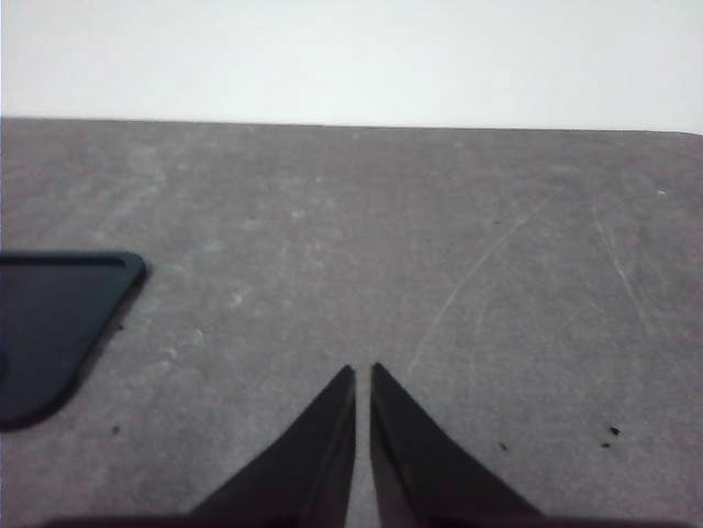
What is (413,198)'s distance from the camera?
19.79 inches

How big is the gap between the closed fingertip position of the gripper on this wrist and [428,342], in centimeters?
20.1

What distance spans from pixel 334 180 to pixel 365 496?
1.200ft

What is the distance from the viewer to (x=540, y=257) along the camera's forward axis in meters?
0.41

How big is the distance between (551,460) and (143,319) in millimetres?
258

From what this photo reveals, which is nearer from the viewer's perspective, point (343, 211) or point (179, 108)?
point (343, 211)

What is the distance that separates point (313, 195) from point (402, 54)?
27.9 cm

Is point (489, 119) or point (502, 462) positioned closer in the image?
point (502, 462)

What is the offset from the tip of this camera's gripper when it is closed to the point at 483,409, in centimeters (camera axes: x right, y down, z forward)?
(6.7, 5.1, 15.0)

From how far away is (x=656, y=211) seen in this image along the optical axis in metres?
0.50

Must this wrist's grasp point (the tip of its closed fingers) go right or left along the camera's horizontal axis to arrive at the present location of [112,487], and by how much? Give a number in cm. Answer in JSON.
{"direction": "left", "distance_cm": 11.3}

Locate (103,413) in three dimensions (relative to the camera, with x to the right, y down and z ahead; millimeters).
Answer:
(-135, 79, 262)

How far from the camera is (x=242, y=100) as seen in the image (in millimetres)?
687

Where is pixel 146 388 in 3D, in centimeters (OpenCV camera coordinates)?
(-11.9, 7.0, 27.7)

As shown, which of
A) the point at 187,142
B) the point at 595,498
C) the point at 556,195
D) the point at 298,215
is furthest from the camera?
the point at 187,142

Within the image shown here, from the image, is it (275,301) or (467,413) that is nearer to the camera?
(467,413)

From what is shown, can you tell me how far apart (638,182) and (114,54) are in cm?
66.9

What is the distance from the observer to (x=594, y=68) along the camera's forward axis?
0.67 m

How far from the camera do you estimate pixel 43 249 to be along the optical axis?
39.6 centimetres

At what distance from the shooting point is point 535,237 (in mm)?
443

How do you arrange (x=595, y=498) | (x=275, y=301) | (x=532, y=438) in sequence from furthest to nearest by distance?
(x=275, y=301) > (x=532, y=438) > (x=595, y=498)

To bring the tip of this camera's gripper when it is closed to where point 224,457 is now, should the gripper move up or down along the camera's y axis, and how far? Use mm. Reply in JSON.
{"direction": "down", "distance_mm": 65}

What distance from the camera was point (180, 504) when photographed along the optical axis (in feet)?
0.72

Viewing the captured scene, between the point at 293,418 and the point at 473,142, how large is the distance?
50.2 cm

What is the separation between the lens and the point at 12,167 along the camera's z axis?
1.743 ft

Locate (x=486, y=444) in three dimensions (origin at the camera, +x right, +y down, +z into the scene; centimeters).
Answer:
(6.4, 9.3, 25.3)

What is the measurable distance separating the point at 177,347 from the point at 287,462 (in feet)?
0.82
